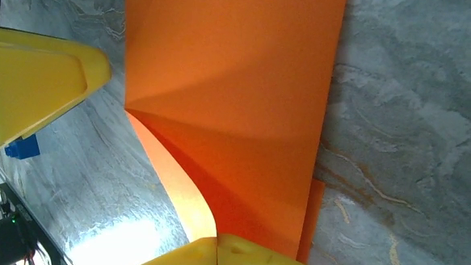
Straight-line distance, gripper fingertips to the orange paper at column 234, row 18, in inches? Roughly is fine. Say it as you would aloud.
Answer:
three inches
